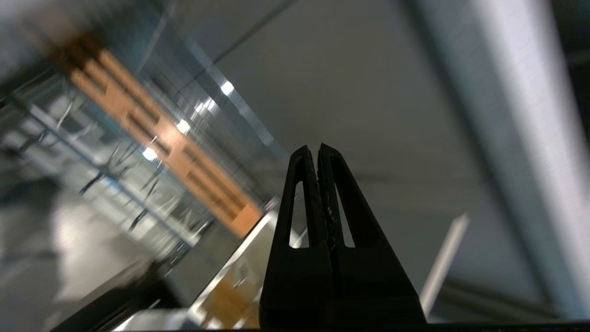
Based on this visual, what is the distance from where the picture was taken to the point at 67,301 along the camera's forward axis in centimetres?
77.0
